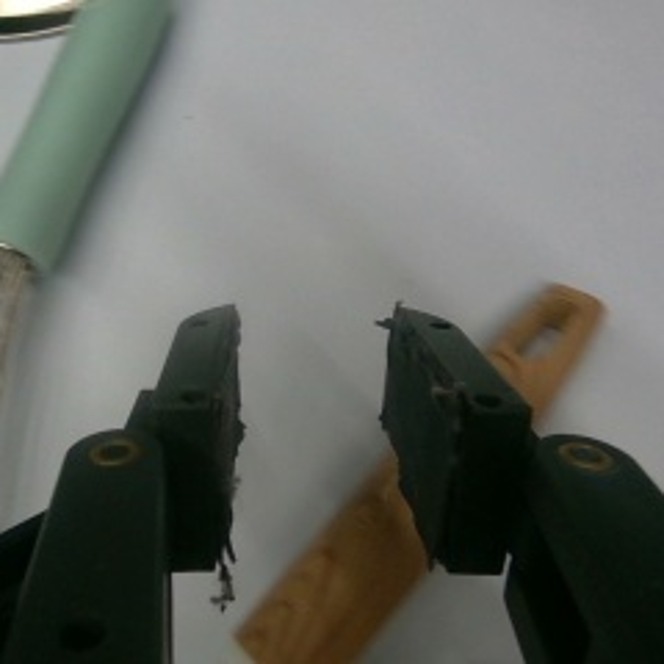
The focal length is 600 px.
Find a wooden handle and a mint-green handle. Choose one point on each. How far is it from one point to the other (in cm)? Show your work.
Wooden handle: pixel (325, 610), depth ~ 11.7 cm
Mint-green handle: pixel (117, 29), depth ~ 17.8 cm
Gap across the image ~ 15.5 cm
Depth gap = 17.8 - 11.7 = 6.1 cm
Straight-line distance = sqrt(gap across the image**2 + depth gap**2) = sqrt(15.5**2 + 6.1**2) = 16.7 cm
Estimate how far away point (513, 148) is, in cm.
18.1
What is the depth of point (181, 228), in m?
0.176
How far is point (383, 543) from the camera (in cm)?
12.3
